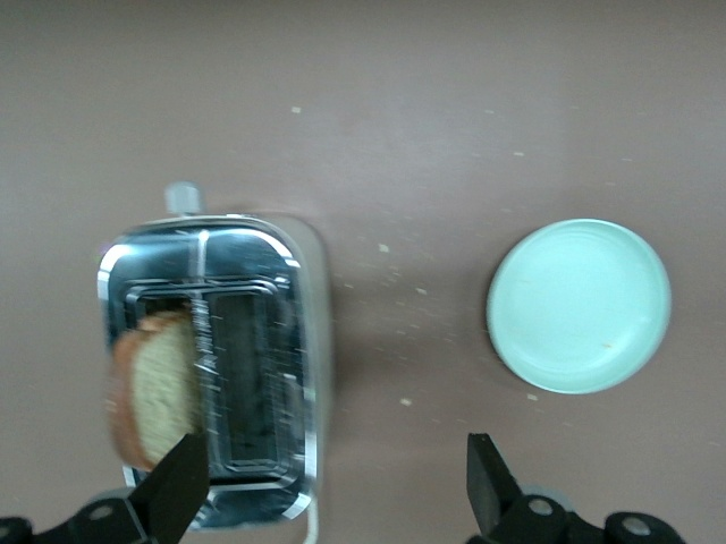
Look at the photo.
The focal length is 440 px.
Point column 613, row 101 appears at a camera distance of 47 cm.
Of point column 199, row 254 and point column 663, row 200, the shallower in depth is point column 199, row 254.
The depth of point column 256, row 336 is 32 cm.
